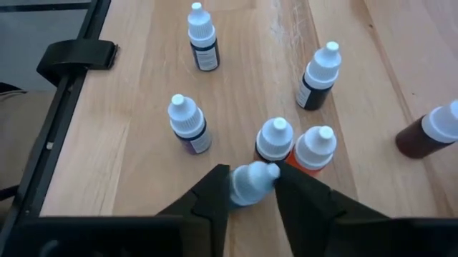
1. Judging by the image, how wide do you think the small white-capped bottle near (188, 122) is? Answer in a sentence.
My estimate is 1.7 cm.
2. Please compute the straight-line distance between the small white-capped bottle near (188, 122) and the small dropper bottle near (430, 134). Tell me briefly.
Estimated: 12.3 cm.
